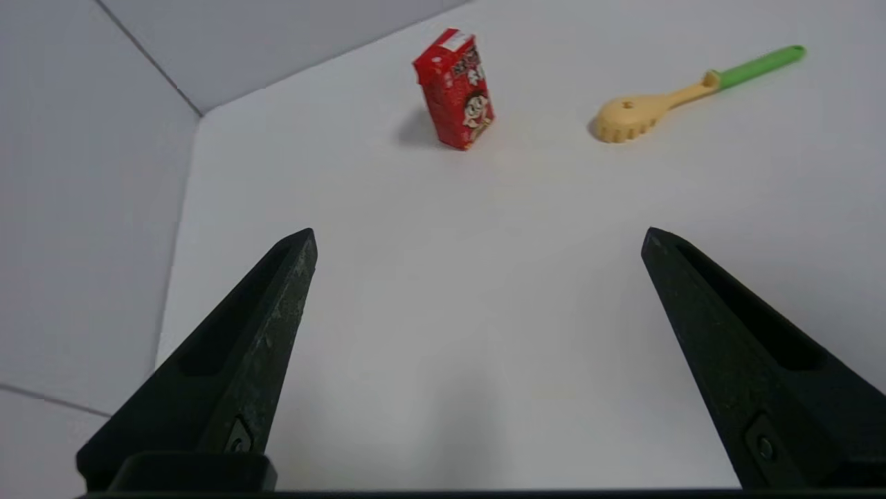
Operator: How much does the red drink carton measure along its longest side? In inches, please.
Robot: 3.6 inches
Operator: I'm wondering whether the red drink carton is less wide than 0.87 inches.
Robot: no
Operator: From where this photo was taken, how far away is the red drink carton? In inches, please.
Robot: 13.2 inches
